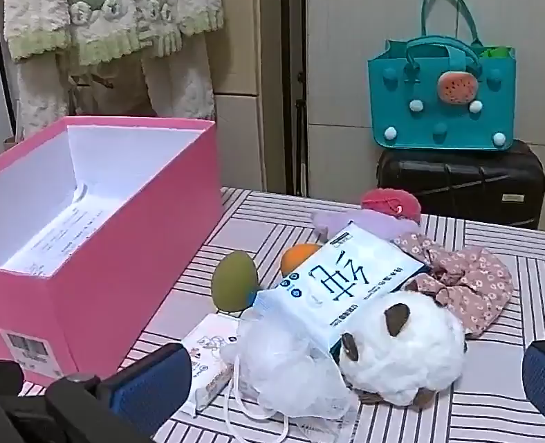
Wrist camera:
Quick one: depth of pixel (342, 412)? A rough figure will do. Roughly 12 inches.
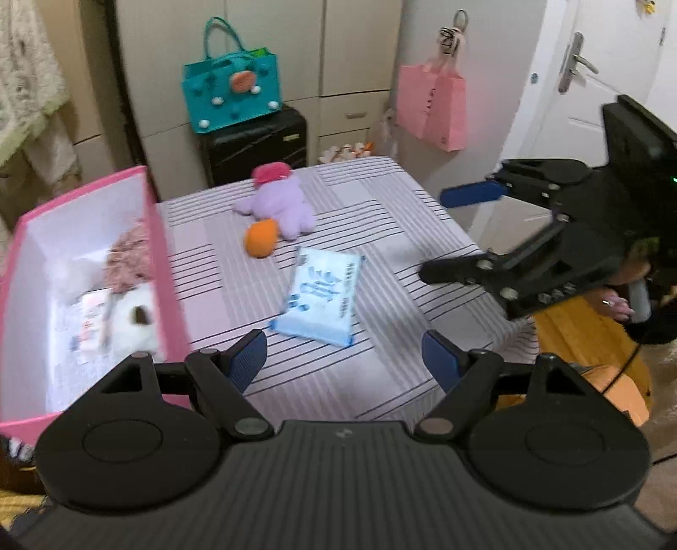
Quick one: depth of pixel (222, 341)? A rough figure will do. Roughly 12 inches.
